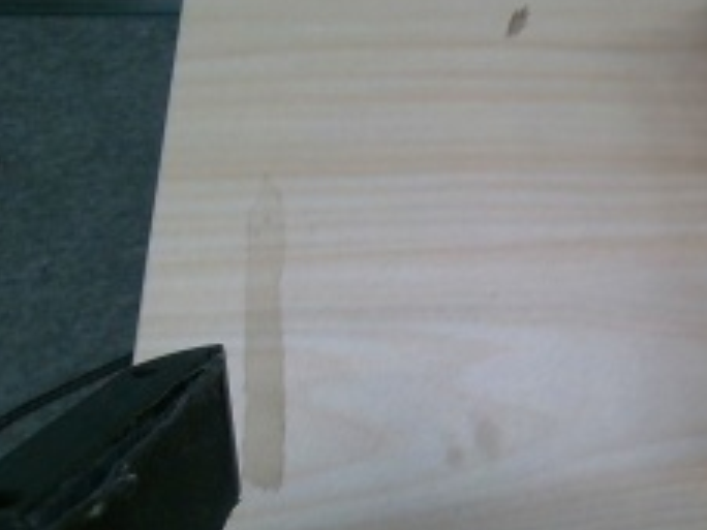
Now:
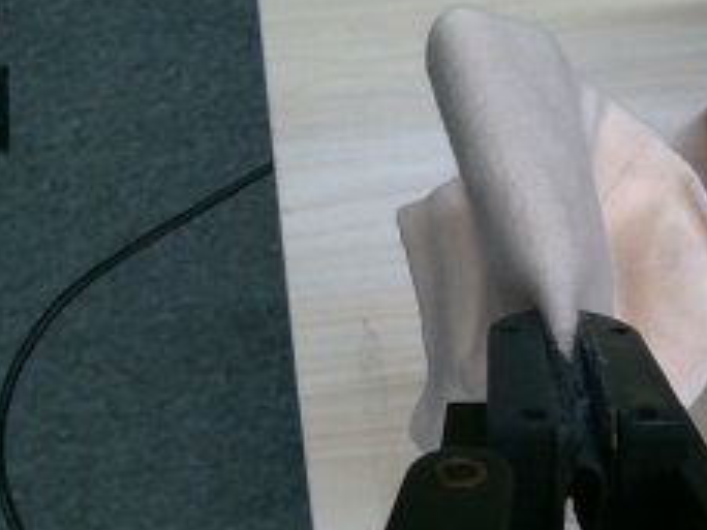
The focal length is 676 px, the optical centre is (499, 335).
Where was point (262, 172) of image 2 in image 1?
hidden
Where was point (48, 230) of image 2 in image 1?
out of view
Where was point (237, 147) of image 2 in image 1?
hidden
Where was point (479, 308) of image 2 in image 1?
out of view
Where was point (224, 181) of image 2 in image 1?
hidden
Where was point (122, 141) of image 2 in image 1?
[89, 278]
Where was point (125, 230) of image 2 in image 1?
[69, 367]
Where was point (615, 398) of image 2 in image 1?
on the gripper
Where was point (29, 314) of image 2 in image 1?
out of view
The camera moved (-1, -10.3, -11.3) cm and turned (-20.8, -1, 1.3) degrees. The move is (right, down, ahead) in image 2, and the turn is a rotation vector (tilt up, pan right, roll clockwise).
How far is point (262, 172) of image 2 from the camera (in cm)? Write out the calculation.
Match in image 1: hidden, so can't triangulate
Depth by eye ≈ 92.0 cm
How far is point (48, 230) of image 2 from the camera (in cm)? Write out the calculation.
Match in image 1: out of view, so can't triangulate
Depth by eye ≈ 89.6 cm
